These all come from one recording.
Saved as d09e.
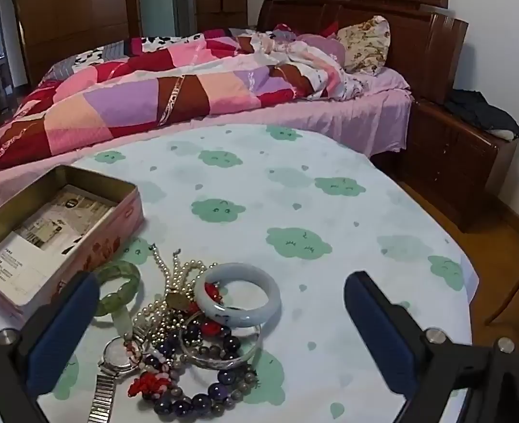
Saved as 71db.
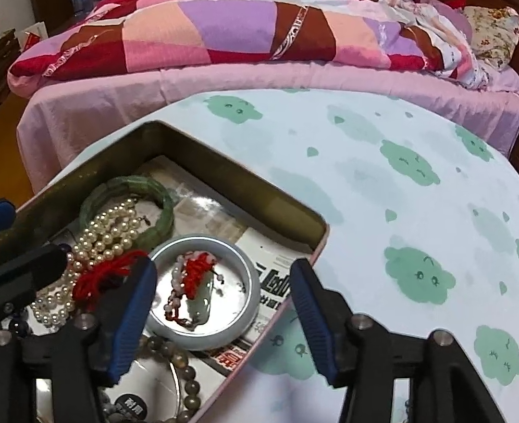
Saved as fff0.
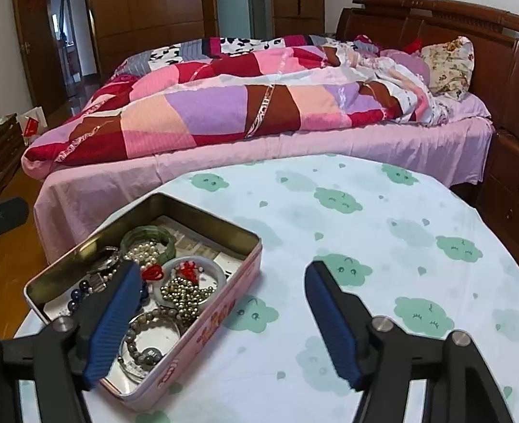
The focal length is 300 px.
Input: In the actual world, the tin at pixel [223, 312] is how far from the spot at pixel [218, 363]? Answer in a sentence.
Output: distance from the tin at pixel [223, 312] to the spot at pixel [218, 363] is roughly 0.05 meters
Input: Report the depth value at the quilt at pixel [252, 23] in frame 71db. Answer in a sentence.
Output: The camera's distance to the quilt at pixel [252, 23] in frame 71db comes out to 0.64 meters.
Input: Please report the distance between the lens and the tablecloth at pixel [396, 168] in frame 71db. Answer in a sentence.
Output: Seen from the camera, the tablecloth at pixel [396, 168] in frame 71db lies at a depth of 0.26 meters.
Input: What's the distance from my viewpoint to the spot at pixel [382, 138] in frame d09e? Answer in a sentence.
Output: Along the camera's viewing axis, the spot at pixel [382, 138] in frame d09e is 1.31 meters out.
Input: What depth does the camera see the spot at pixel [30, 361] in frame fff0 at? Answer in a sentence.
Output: From the lens, the spot at pixel [30, 361] in frame fff0 is about 0.06 meters away.
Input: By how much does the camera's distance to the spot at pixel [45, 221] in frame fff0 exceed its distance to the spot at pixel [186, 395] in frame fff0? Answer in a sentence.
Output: The range offset of the spot at pixel [45, 221] in frame fff0 beyond the spot at pixel [186, 395] in frame fff0 is 0.56 meters.
